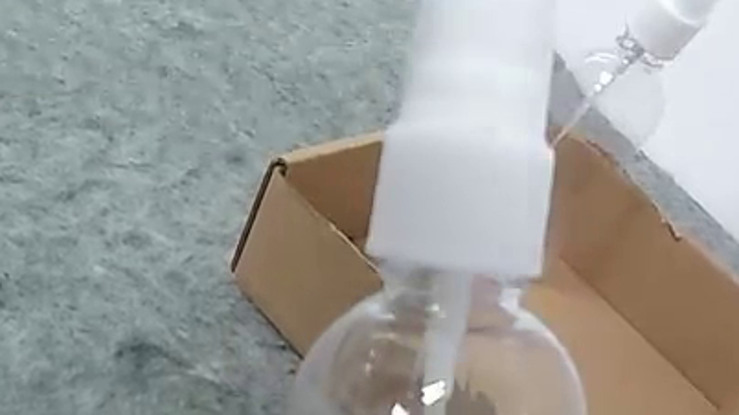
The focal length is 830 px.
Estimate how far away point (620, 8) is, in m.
0.500
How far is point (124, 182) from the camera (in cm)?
29.2
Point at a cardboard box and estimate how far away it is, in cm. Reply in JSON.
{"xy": [682, 357], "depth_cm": 36.5}
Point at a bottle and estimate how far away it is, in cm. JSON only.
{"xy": [436, 404], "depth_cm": 11.7}
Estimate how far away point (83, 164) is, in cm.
28.9
